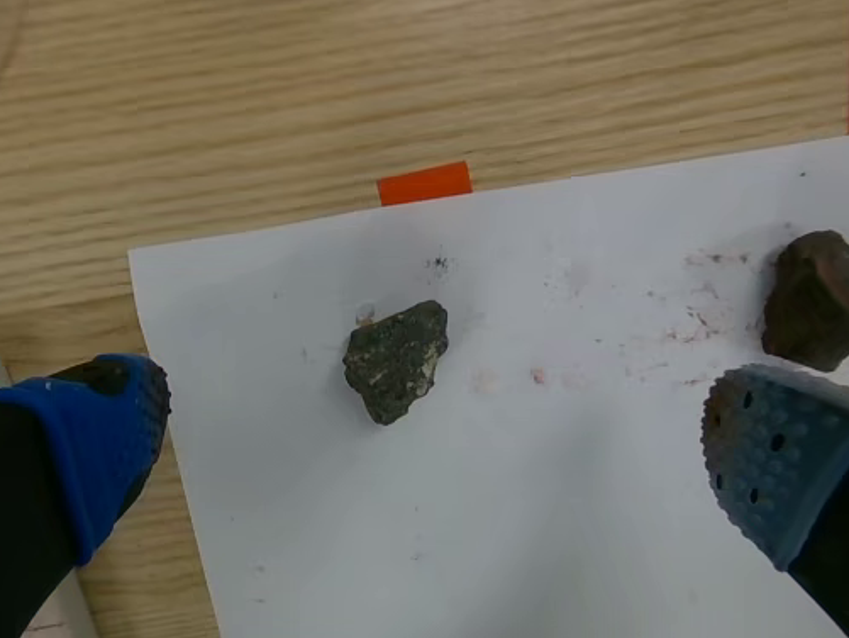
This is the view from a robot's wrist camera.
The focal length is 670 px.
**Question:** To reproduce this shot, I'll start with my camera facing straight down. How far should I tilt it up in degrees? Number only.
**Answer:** 11

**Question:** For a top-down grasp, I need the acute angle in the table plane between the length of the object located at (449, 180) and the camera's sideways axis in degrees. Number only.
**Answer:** 8

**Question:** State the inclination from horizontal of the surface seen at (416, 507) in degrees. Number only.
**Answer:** 0

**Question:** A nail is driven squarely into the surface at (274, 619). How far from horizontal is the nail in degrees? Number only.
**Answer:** 90

